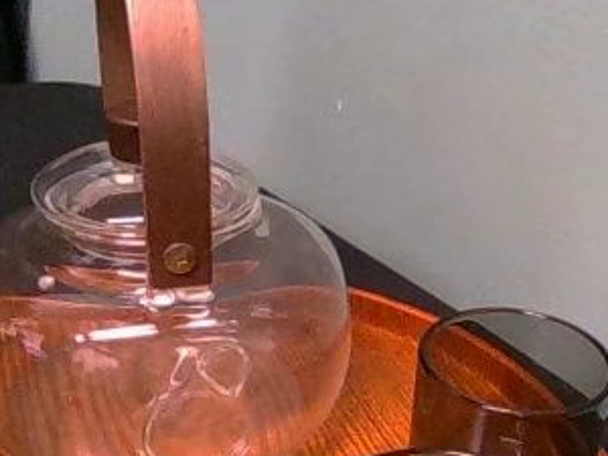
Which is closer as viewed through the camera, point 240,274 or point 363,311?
point 240,274

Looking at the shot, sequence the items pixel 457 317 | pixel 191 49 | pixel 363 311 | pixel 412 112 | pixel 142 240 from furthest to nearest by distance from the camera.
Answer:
pixel 412 112 → pixel 363 311 → pixel 457 317 → pixel 142 240 → pixel 191 49

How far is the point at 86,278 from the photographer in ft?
0.891

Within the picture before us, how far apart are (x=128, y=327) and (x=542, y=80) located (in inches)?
8.54

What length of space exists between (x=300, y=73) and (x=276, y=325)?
289 mm

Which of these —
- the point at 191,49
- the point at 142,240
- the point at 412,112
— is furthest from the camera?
the point at 412,112

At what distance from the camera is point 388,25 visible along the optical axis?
45.2 cm

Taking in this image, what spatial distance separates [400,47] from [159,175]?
24.2 cm

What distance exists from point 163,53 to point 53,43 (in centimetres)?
76.3

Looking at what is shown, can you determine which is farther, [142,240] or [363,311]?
[363,311]

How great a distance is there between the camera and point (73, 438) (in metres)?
0.269

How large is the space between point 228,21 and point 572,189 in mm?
329

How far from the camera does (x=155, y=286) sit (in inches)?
9.94

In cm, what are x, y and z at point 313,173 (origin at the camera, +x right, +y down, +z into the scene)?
(0.7, -3.5, 54.4)

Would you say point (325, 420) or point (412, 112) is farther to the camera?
point (412, 112)

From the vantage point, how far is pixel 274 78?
56.3 centimetres

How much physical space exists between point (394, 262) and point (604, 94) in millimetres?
182

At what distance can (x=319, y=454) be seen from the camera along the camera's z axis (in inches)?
12.20

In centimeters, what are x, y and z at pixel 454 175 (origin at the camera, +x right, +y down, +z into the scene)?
(8.0, -2.8, 42.4)

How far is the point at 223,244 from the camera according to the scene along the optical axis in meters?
0.284

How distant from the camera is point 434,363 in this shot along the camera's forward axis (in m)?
0.284

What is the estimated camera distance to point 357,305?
1.319 feet

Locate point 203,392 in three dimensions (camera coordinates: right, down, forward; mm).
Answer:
(-32, 54, 262)
